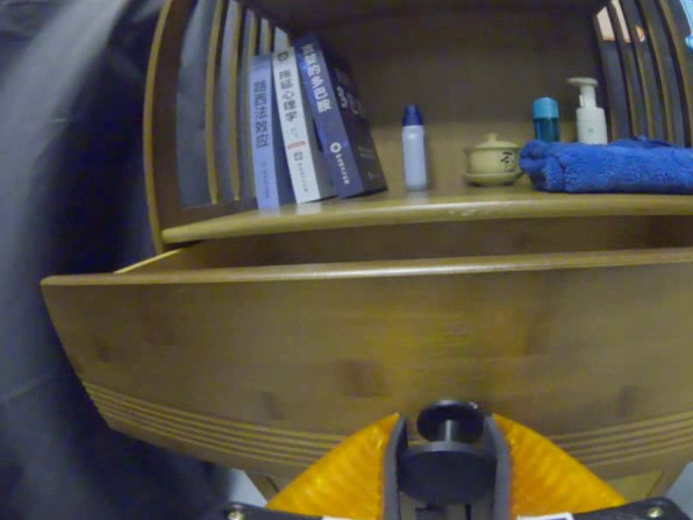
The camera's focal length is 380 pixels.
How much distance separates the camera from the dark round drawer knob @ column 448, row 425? 12.4 cm
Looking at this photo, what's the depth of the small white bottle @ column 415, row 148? 49.4 cm
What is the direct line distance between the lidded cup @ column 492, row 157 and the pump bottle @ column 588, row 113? 17.1 cm
